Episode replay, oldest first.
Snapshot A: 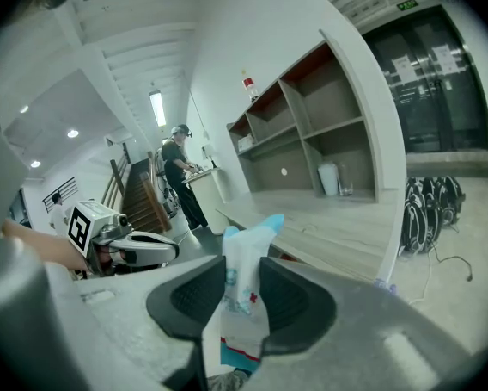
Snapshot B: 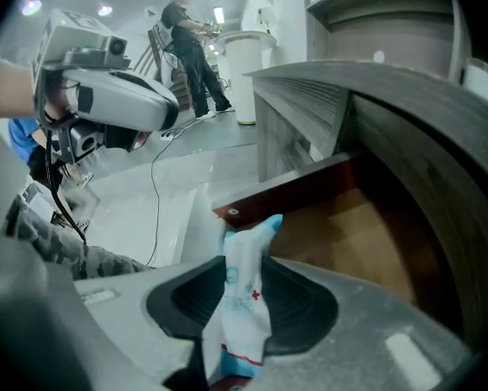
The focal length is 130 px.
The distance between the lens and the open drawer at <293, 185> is 0.4 feet.
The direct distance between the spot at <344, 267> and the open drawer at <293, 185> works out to 0.3 feet.
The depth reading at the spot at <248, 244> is 0.3 feet.
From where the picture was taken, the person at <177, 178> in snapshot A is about 5.7 feet away.
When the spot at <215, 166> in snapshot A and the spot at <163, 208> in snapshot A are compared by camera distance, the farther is the spot at <163, 208> in snapshot A.
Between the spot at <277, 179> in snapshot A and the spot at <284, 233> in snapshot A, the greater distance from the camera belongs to the spot at <277, 179> in snapshot A.
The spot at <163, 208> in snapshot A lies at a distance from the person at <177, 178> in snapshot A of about 4.3 feet.
